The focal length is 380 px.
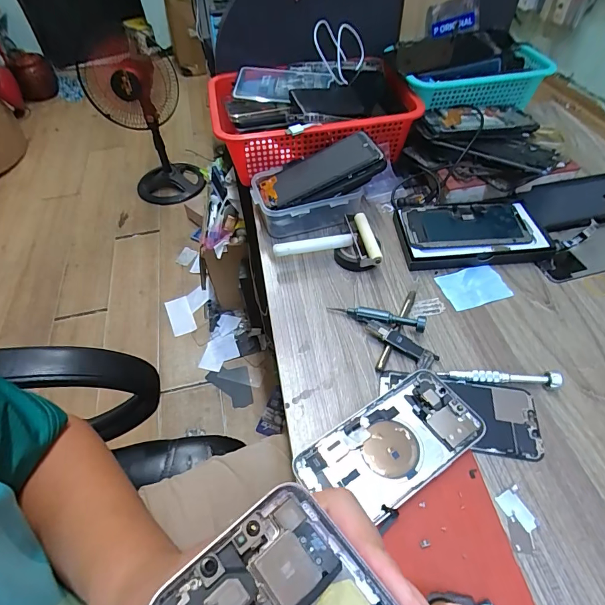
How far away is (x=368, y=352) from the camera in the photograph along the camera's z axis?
0.404 m

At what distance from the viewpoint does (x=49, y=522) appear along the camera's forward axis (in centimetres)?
26.3

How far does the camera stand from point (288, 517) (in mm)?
153

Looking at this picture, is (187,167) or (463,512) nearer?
(463,512)

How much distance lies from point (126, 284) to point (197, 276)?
27.9 centimetres

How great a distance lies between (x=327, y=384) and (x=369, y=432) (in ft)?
0.261

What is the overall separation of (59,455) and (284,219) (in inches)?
13.28

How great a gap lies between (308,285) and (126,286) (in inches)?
47.94

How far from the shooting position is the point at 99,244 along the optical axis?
5.312ft

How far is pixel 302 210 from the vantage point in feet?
1.561

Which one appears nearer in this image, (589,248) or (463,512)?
(463,512)

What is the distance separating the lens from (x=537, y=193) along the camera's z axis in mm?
539

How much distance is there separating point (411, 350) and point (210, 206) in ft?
3.313

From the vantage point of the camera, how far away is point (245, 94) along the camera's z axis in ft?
2.011

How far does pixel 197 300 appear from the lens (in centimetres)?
138.2

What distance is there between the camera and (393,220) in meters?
0.511

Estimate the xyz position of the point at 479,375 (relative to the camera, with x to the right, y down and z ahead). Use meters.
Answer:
(0.172, 0.071, 0.370)

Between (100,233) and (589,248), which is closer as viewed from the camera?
(589,248)

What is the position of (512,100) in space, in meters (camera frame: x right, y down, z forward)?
(0.316, -0.304, 0.575)

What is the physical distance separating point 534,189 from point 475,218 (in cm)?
12.0

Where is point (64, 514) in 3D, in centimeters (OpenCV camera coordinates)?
(-16.4, 14.6, 26.3)

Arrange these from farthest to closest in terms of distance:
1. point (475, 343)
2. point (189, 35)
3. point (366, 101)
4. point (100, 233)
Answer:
point (189, 35) → point (100, 233) → point (366, 101) → point (475, 343)

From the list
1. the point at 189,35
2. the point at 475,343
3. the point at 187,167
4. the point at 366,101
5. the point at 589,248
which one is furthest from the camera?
the point at 189,35
